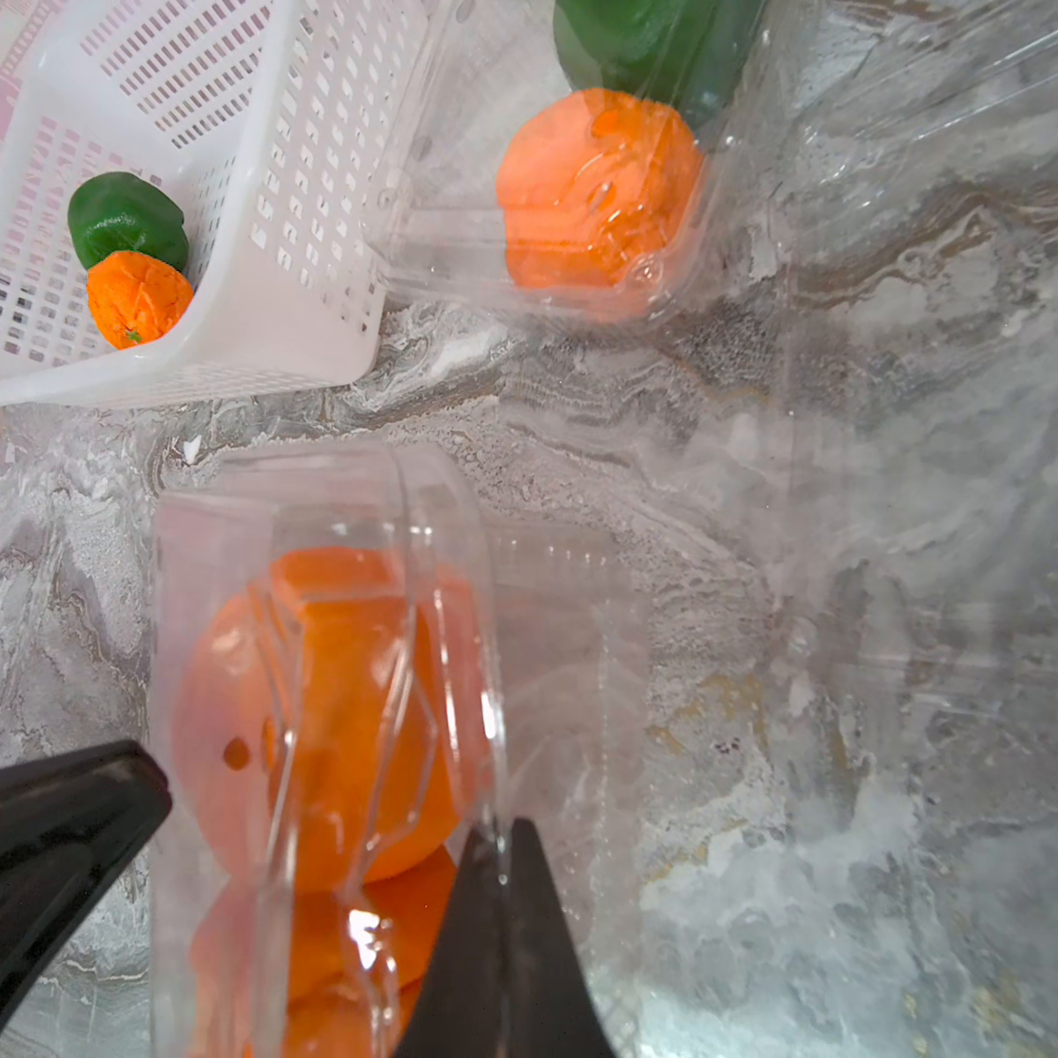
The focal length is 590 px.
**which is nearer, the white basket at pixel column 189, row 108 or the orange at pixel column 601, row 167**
orange

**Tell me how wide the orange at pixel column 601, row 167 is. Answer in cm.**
6.4

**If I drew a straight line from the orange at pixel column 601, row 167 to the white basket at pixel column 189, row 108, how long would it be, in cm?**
40.6

